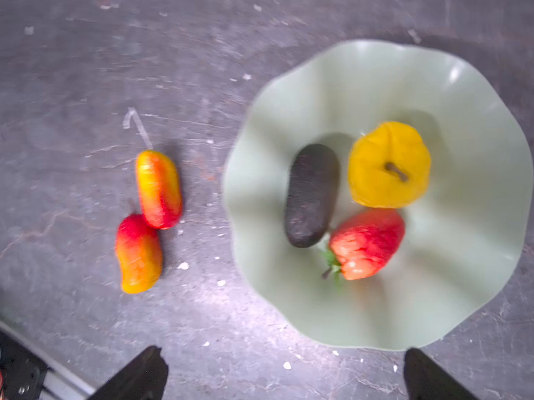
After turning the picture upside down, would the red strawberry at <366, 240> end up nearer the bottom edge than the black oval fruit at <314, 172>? no
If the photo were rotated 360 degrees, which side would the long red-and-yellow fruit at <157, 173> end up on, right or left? left
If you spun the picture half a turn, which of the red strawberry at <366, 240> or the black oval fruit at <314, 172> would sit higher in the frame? the red strawberry
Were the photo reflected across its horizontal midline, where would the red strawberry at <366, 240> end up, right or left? right
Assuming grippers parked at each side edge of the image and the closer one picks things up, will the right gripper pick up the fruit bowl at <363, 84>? yes
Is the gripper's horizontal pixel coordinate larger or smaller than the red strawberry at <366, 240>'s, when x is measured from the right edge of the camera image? larger
